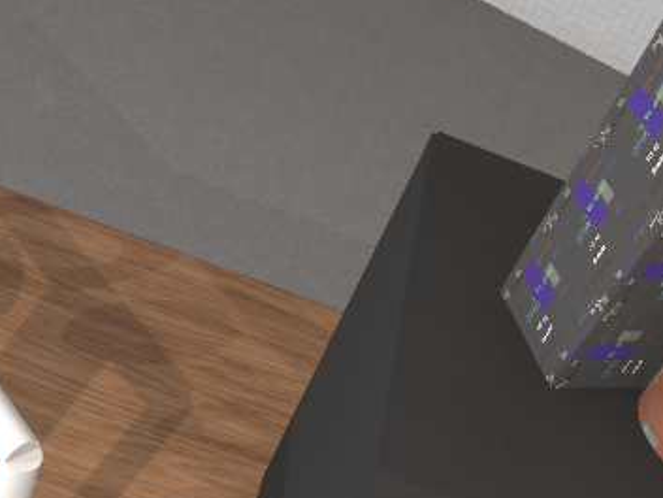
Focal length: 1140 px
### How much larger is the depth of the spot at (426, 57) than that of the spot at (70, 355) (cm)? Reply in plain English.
By about 191.8 centimetres.

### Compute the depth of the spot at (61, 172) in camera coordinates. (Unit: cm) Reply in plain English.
Around 212.1 centimetres.

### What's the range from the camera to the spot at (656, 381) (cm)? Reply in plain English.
Looks like 60.2 centimetres.

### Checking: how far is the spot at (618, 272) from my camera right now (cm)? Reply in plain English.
Around 56.4 centimetres.

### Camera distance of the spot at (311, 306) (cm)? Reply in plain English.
Somewhere near 116.9 centimetres.

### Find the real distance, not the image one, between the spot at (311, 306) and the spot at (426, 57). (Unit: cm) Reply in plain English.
Approximately 186.6 centimetres.

